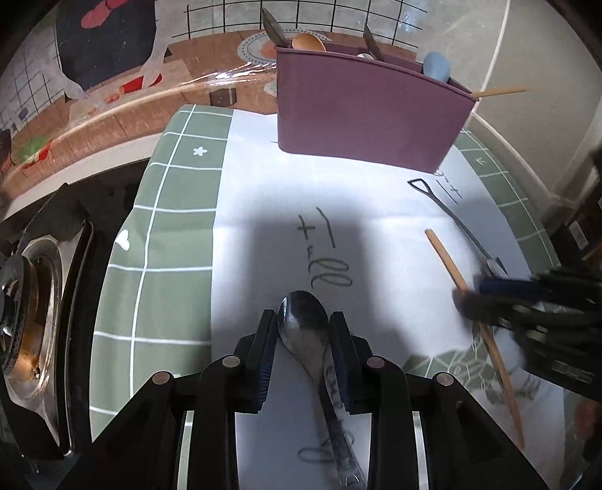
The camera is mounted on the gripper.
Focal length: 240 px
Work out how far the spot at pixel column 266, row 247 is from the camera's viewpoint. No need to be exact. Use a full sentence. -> From the viewpoint of this photo, the spot at pixel column 266, row 247 is 152 millimeters away.
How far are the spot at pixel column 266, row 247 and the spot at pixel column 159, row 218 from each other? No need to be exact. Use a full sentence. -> The real-world distance between the spot at pixel column 266, row 247 and the spot at pixel column 159, row 218 is approximately 83 millimeters.
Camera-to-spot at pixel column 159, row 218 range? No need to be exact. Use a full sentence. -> From the viewpoint of this photo, the spot at pixel column 159, row 218 is 148 millimeters away.
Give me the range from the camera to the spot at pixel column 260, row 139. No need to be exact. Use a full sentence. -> Measured from the camera, the spot at pixel column 260, row 139 is 224 millimeters away.
